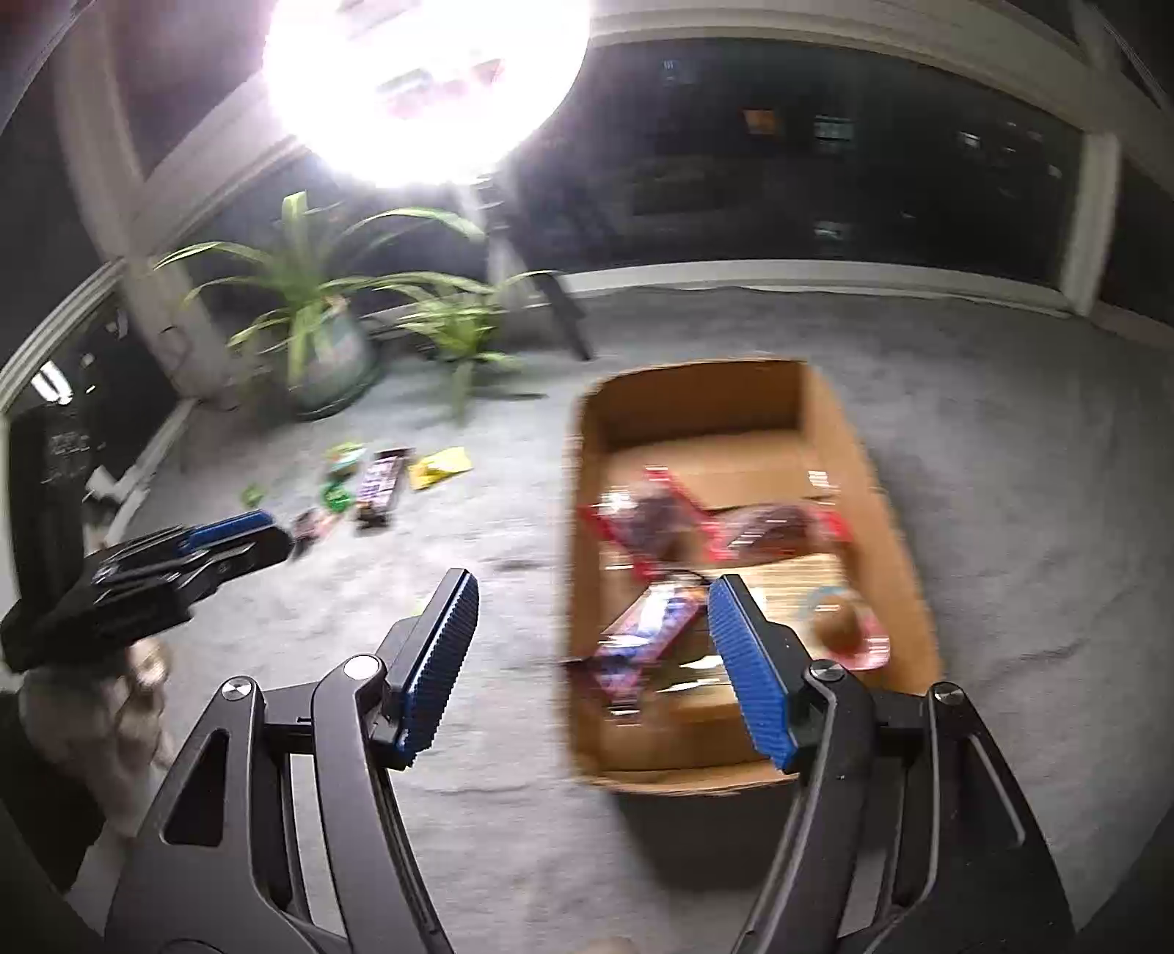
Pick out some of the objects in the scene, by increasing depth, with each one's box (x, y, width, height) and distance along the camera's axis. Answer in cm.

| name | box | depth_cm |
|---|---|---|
| red snack package | [707, 501, 144, 63] | 23.9 |
| red snack package | [583, 467, 126, 113] | 26.1 |
| cardboard box | [566, 360, 375, 435] | 33.3 |
| black tripod | [475, 176, 119, 185] | 36.3 |
| yellow candy packet | [409, 447, 64, 44] | 37.9 |
| potted green plant | [398, 273, 144, 150] | 40.0 |
| potted green plant | [155, 192, 329, 227] | 45.8 |

